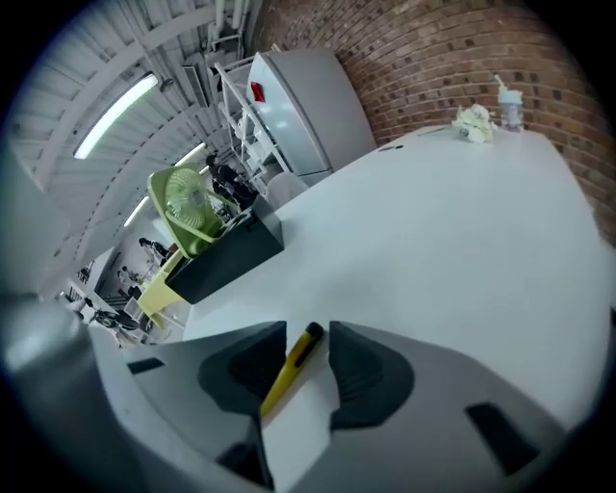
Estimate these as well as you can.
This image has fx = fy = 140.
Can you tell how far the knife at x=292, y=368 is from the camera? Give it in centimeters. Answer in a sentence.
Along the camera's viewing axis, the knife at x=292, y=368 is 9.6cm out.

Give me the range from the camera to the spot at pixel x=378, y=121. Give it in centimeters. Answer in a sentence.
The spot at pixel x=378, y=121 is at a depth of 82.6cm.

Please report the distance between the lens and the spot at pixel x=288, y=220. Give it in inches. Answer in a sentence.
The estimated depth of the spot at pixel x=288, y=220 from the camera is 13.0in.

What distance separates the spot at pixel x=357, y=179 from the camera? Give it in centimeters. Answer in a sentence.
The spot at pixel x=357, y=179 lies at roughly 32.5cm from the camera.

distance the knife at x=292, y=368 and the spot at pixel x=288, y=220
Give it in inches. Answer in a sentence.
The knife at x=292, y=368 and the spot at pixel x=288, y=220 are 11.2in apart.

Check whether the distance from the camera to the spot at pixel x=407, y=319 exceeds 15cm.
No

